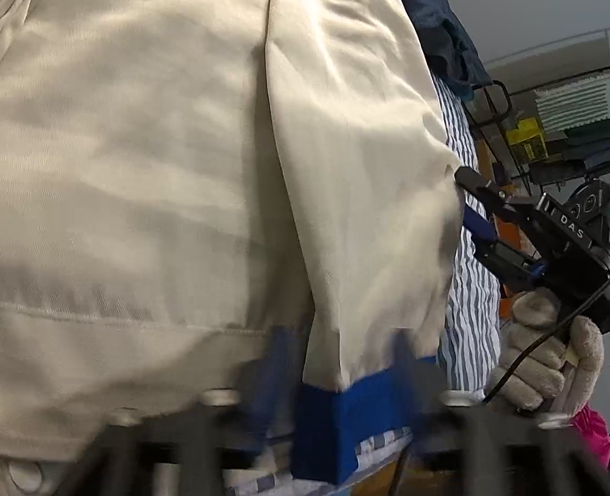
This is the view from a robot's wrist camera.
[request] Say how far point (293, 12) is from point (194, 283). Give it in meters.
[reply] Roughly 0.180 meters.
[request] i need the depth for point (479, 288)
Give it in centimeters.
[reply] Roughly 39.0 centimeters.
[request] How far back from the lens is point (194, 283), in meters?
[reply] Roughly 0.130 meters.
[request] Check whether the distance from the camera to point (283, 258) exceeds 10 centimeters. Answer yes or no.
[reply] Yes.
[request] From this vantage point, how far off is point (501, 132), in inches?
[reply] Roughly 76.1 inches.
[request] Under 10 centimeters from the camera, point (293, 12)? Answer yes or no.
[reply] No.
